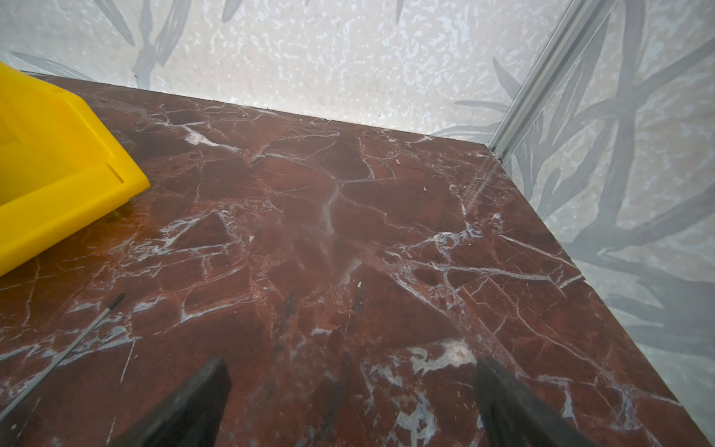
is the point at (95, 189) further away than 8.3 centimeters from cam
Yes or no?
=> Yes
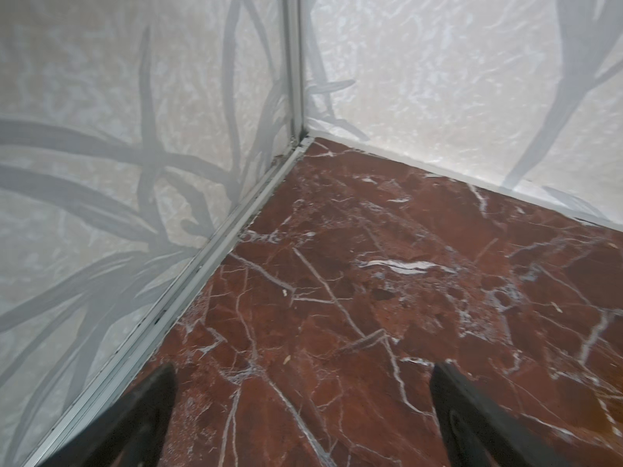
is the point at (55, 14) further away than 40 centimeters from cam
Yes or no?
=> No
